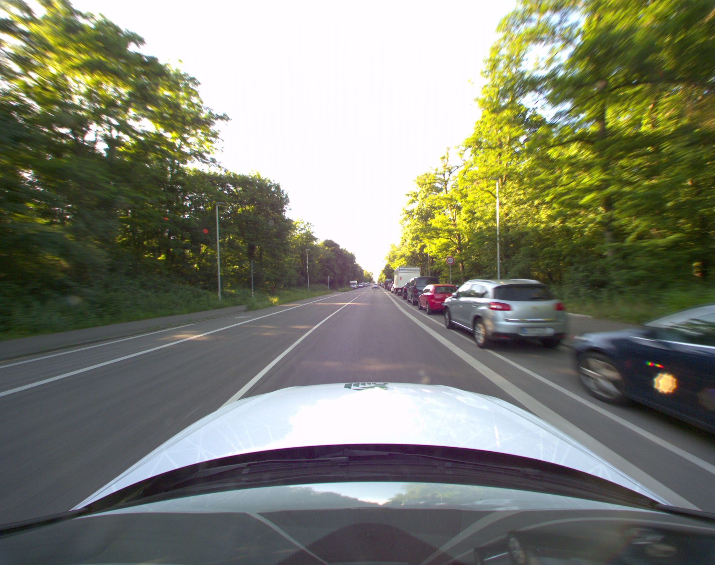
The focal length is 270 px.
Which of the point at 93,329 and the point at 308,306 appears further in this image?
the point at 308,306

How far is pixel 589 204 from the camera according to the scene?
13018 mm

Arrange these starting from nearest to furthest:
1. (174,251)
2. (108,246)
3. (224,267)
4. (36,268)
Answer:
(36,268) < (108,246) < (174,251) < (224,267)

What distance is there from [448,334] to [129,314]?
15.3 m

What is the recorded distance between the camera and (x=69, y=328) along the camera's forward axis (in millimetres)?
10839

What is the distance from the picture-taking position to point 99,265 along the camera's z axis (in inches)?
577

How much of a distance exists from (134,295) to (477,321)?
18.6 metres

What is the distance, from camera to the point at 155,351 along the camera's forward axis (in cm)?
684

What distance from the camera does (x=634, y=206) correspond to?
29.4 ft

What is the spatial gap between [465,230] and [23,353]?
33.8m

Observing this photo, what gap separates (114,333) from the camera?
9914mm

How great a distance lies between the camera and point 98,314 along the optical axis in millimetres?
12343

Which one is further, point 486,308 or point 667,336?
point 486,308

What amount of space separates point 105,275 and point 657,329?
20.8 meters

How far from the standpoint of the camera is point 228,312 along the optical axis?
1779 cm

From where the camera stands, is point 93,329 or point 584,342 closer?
point 584,342

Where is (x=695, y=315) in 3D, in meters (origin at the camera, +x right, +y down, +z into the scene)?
(3.16, 0.33, 2.54)

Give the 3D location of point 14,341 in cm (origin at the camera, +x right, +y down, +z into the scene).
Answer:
(-1142, 196, 877)

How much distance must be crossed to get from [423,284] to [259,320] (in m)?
10.5

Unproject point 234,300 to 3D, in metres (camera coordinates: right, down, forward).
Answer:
(-11.49, 1.75, 24.07)

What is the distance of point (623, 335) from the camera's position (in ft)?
10.4

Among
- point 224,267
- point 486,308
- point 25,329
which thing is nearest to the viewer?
point 486,308

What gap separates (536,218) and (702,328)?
64.6ft
